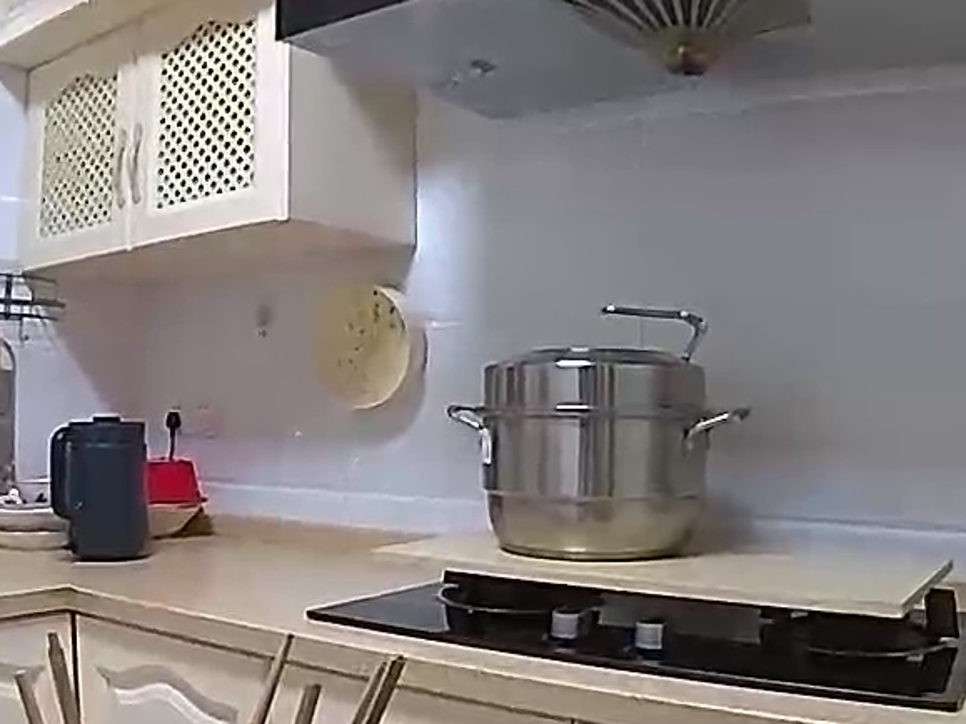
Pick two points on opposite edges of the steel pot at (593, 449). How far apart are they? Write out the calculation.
Physical span ≈ 28.6 cm
Edges: (485, 497), (706, 403)
Span in pixels = √((706 − 485)² + (497 − 403)²) = 240 px
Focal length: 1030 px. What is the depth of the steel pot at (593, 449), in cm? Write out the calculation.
Depth = focal length × physical span / span in pixels = 1030 × 28.6 / 240 = 122.7 cm
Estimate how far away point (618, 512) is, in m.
1.150
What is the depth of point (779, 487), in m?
1.332
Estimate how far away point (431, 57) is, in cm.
134.6
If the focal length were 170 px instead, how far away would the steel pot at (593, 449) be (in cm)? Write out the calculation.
Depth = focal length × physical span / span in pixels = 170 × 28.6 / 240 = 20.3 cm
